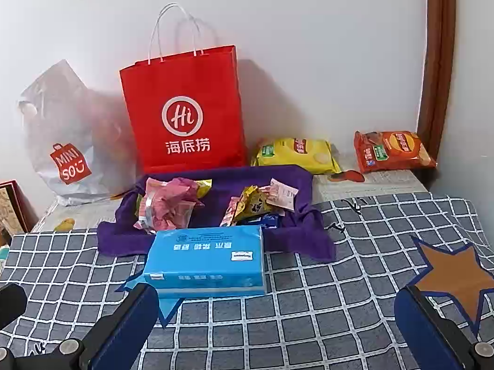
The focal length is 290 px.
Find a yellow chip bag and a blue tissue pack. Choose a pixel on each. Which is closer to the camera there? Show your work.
Yellow chip bag: at (311, 154), depth ≈ 62.4 cm
Blue tissue pack: at (207, 261), depth ≈ 34.9 cm
Comparison: 34.9 < 62.4
Closer: blue tissue pack
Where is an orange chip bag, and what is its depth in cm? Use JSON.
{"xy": [379, 149], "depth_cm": 63.5}
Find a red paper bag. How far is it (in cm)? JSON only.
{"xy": [181, 99], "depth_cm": 50.5}
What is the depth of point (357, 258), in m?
0.409
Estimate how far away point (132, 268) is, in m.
0.408
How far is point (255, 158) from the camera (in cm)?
61.7
